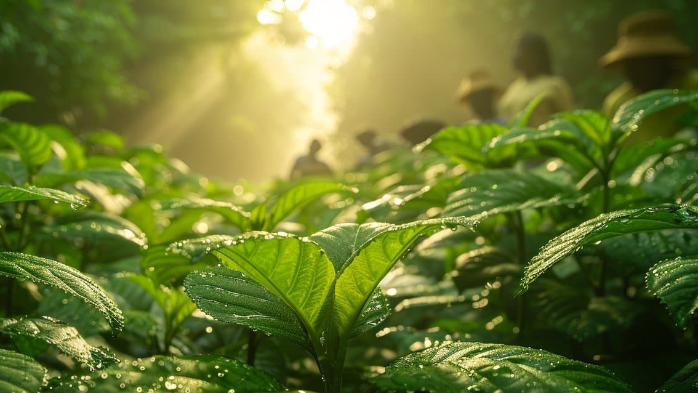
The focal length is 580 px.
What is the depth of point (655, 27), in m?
2.516
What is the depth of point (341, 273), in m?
0.771
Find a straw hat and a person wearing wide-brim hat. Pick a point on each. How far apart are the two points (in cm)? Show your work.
Straw hat: pixel (646, 39), depth ≈ 242.3 cm
Person wearing wide-brim hat: pixel (651, 68), depth ≈ 235.7 cm
Gap across the image ≈ 14.5 cm
Depth gap = 242.3 − 235.7 = 6.6 cm
Distance = √(gap across the image² + depth gap²) = √(14.5² + 6.6²) = 15.9 cm
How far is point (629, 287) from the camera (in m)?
1.109
